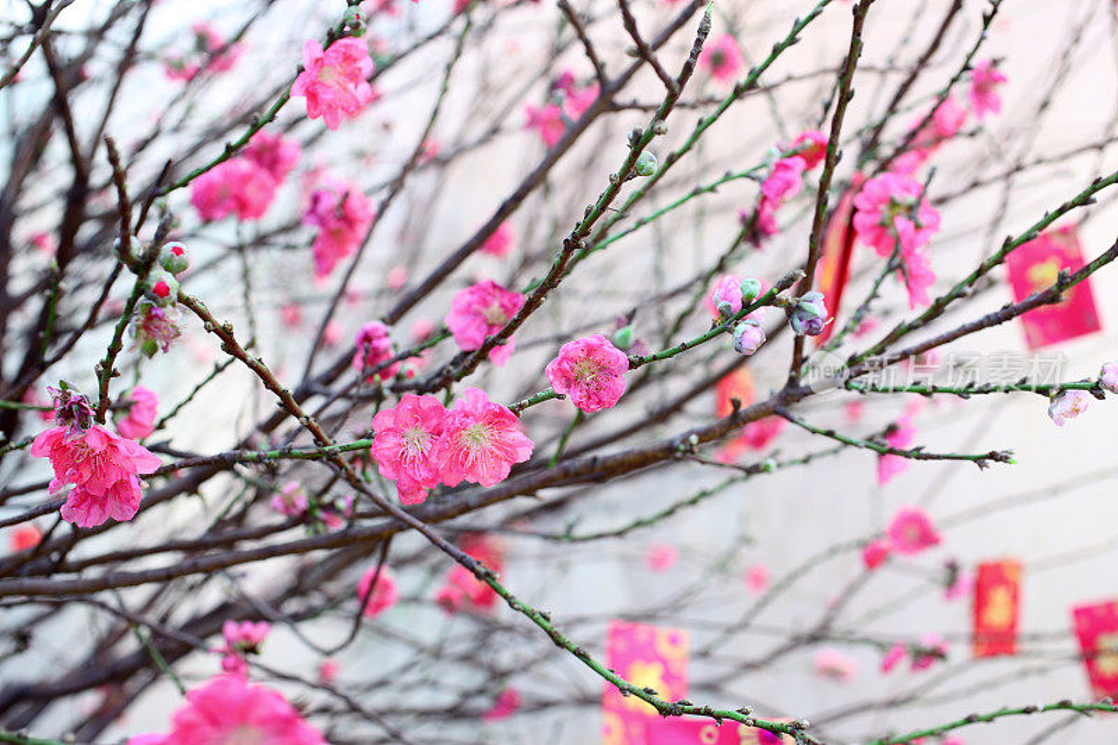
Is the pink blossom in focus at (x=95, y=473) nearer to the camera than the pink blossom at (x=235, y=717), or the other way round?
the pink blossom
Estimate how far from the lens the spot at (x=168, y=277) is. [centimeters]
39.3 cm
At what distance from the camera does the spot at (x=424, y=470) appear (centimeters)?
45.5 cm
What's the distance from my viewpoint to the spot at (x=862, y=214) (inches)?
24.1 in
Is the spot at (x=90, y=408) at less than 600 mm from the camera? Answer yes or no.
yes
